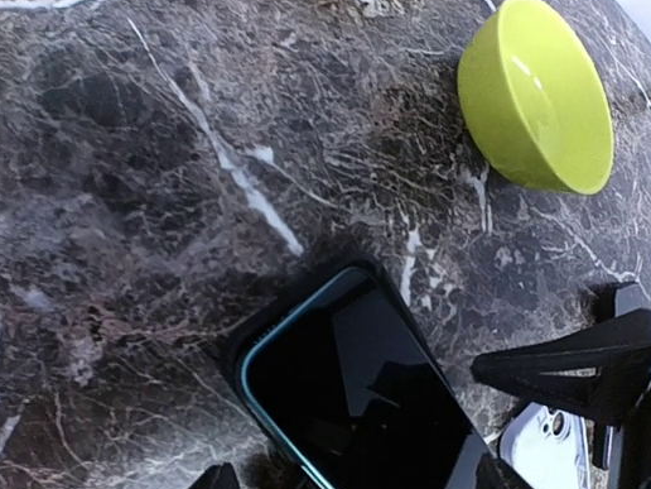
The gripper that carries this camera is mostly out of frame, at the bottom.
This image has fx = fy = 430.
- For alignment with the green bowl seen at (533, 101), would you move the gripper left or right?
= right
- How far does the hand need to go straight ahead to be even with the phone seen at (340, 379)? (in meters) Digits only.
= 0.057
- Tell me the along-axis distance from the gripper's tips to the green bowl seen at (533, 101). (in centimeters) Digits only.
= 19.7
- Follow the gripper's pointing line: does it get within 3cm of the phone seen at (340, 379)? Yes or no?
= yes
